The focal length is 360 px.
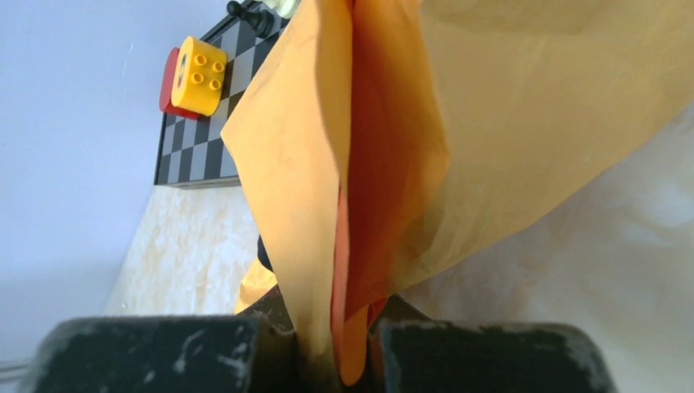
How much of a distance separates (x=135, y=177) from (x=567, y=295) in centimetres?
58.8

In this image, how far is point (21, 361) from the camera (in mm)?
727

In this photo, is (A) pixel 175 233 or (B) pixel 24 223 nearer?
(A) pixel 175 233

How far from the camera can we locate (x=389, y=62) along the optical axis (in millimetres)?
99

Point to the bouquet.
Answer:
(499, 115)

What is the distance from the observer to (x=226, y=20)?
0.334 m

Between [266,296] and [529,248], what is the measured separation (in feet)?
0.384

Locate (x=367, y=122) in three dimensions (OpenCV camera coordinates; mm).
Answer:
(6, -22, 102)

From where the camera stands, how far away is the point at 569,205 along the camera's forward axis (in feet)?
0.465

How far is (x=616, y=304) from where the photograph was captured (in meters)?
0.127

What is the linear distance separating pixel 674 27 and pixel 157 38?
0.482m

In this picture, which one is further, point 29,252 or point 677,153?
point 29,252

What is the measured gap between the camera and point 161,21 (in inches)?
16.45

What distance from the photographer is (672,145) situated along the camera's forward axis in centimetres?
12.1

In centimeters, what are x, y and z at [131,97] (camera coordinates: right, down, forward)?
(-28.5, -13.3, 46.2)

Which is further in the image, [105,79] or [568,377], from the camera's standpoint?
[105,79]

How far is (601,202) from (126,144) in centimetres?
56.2

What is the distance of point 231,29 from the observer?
12.75 inches
